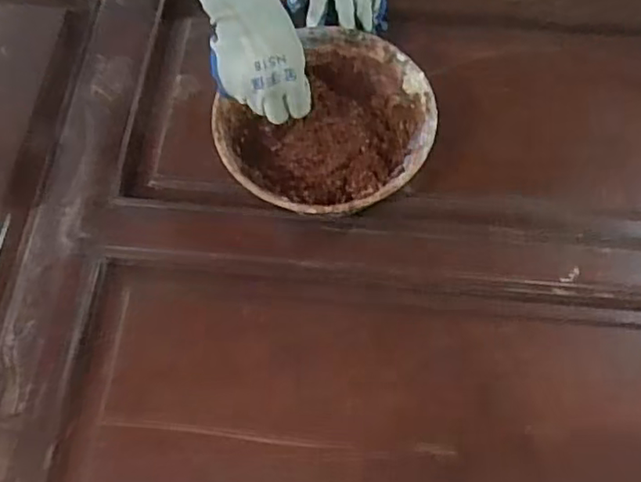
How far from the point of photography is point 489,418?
0.55 metres

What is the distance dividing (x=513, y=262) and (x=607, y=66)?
0.28 metres

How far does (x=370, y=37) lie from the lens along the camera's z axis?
63.4 centimetres

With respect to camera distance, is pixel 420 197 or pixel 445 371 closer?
pixel 445 371

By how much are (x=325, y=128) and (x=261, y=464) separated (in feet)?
1.10

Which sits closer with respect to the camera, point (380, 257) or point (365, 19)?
point (380, 257)

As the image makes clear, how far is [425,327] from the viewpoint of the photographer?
58.3 centimetres

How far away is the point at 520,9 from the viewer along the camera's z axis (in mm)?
729

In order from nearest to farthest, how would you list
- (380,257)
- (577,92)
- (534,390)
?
(534,390) → (380,257) → (577,92)

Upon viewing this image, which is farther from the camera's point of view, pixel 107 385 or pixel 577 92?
pixel 577 92

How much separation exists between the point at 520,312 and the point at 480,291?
44 millimetres

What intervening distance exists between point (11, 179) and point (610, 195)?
63.8cm

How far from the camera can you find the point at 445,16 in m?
0.72

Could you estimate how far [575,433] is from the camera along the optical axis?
1.774 ft

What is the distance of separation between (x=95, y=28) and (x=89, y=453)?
0.48 metres

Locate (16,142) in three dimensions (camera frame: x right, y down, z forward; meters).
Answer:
(-0.330, -0.107, 0.680)

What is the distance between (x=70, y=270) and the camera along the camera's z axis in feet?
2.01

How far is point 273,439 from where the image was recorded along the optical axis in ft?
1.84

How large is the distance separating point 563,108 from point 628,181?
4.26 inches

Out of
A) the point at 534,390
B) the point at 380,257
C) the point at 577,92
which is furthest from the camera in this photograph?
the point at 577,92

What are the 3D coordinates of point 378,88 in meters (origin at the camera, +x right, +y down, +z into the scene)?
(0.063, -0.166, 0.665)

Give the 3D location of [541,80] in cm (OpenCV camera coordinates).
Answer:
(25.2, -18.3, 68.8)

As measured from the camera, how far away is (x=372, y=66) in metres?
0.65
